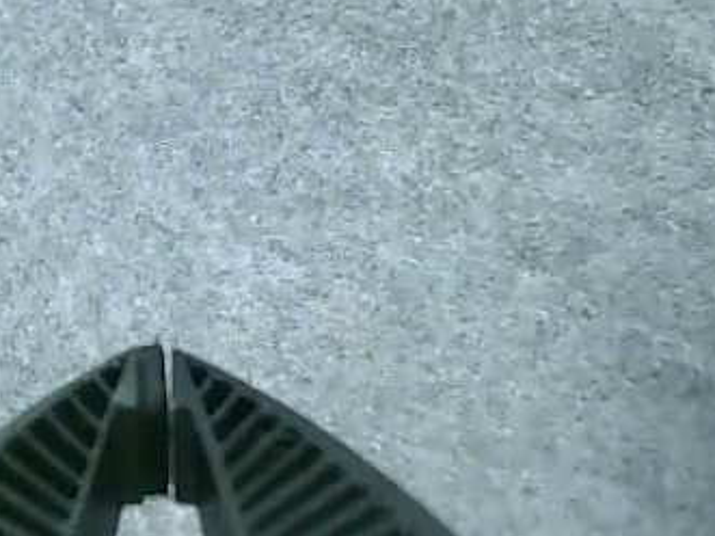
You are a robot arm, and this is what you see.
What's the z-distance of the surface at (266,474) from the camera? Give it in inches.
4.2 in
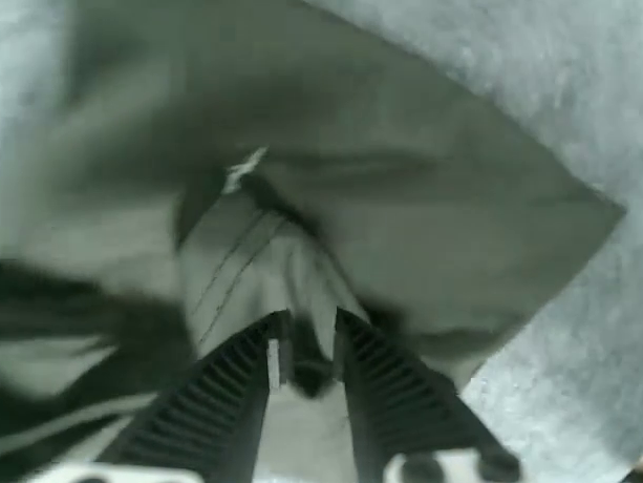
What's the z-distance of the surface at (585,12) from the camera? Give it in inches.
5.4 in
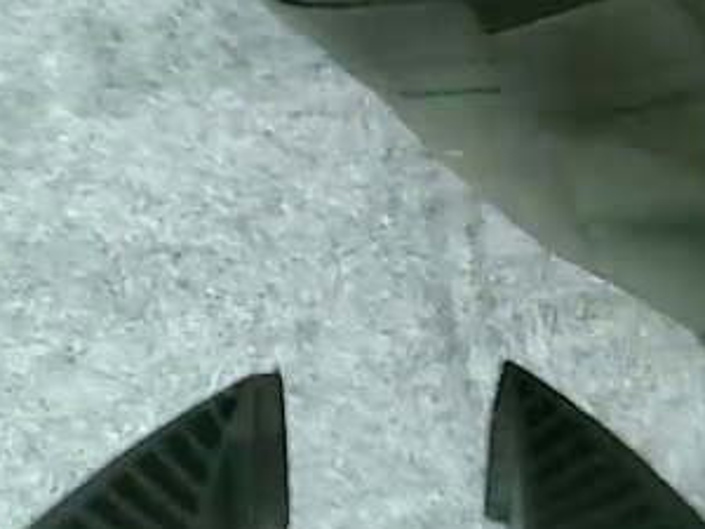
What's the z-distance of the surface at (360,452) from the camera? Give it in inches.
8.8 in
